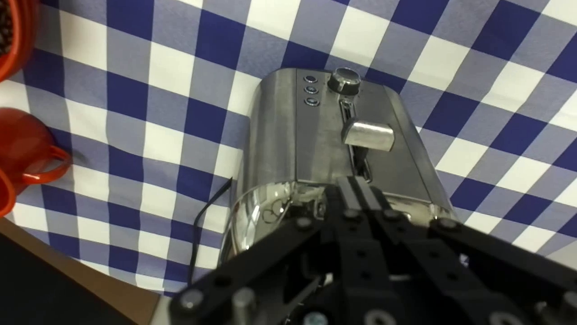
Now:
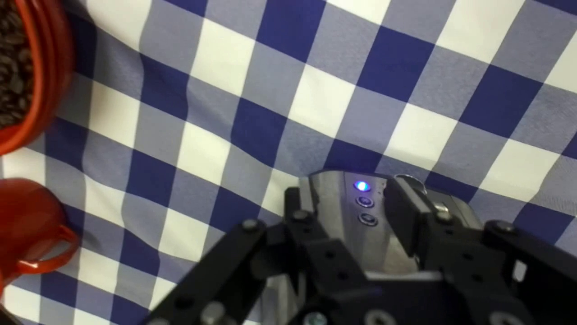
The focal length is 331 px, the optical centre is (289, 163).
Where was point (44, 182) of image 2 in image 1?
[28, 110]
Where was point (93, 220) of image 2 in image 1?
[79, 140]
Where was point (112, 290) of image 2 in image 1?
[106, 199]
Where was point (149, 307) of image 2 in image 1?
[140, 212]
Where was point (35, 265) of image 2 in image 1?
[37, 177]
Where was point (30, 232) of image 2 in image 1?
[27, 154]
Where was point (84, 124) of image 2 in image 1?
[58, 52]
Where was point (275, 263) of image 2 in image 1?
on the gripper
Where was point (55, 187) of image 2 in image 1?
[40, 113]
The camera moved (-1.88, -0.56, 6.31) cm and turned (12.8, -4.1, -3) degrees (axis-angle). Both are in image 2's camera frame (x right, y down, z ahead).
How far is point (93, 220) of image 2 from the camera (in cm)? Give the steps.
Match in image 1: (79, 140)
Lens distortion: small
Corrected for the turn = (79, 140) rotated by (-12.8, 4.1, 3) degrees = (109, 204)
Parallax in x = 109 - 93 = 16 px
Pixels from centre = 109 - 289 = -180 px
Depth = (focal length * move right - pixels from centre * move ahead) / parallax = (331 * (-1.88) - (-180) * 6.31) / 16 = (-622.28 - (-1135.8)) / 16 = 513.52 / 16 = 32.1 cm
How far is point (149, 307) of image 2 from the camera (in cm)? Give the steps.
Match in image 1: (140, 212)
Lens distortion: small
Corrected for the turn = (140, 212) rotated by (-12.8, 4.1, 3) degrees = (156, 281)
Parallax in y = 281 - 307 = -26 px
Pixels from centre = 281 - 163 = 118 px
Depth = (focal length * move down - pixels from centre * move ahead) / parallax = (331 * (-0.56) - 118 * 6.31) / (-26) = (-185.36 - 744.58) / (-26) = -929.94 / (-26) = 35.8 cm
